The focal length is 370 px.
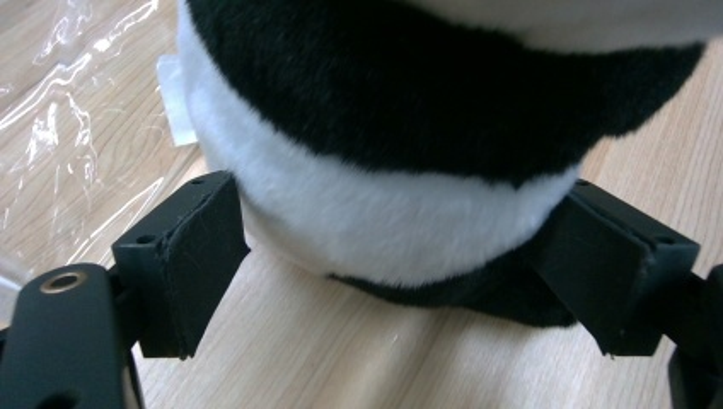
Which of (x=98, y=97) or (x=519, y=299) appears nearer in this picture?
(x=519, y=299)

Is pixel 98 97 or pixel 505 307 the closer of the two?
pixel 505 307

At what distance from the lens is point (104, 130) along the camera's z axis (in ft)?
0.598

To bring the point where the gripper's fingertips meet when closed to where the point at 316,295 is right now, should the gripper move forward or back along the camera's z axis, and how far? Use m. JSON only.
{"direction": "forward", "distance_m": 0.033}

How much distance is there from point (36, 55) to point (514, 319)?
280 mm

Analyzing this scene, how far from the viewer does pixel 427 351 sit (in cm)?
13.1

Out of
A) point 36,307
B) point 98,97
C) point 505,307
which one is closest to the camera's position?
point 36,307

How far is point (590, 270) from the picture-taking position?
77 mm

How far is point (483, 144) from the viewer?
3.05 inches

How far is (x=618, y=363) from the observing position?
12.6cm

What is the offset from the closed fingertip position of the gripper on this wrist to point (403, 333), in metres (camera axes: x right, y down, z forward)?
(0.010, 0.051, 0.026)

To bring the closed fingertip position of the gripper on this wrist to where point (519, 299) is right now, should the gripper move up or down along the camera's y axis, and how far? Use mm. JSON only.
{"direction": "down", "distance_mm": 35}

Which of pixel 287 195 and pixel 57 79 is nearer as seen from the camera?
pixel 287 195

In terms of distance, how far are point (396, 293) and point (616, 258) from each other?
6.3cm

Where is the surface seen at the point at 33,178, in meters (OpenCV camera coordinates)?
(-0.153, -0.013, 0.170)

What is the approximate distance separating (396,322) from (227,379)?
6.3cm

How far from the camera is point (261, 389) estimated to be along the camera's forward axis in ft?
0.418

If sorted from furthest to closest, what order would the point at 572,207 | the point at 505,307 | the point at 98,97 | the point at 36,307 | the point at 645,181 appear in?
the point at 98,97 → the point at 645,181 → the point at 505,307 → the point at 572,207 → the point at 36,307

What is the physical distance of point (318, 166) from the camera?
91 mm

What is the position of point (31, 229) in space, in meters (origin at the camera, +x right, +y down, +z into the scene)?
(-0.143, 0.010, 0.159)

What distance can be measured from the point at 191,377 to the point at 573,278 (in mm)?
126

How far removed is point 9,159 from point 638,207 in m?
0.285

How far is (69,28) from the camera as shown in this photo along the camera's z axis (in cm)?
21.8

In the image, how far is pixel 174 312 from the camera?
2.75 inches

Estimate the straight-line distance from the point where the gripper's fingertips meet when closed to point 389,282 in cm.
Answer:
2.8

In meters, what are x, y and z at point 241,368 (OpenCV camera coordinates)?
(-0.043, 0.058, 0.131)

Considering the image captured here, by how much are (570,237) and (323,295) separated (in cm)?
8.9
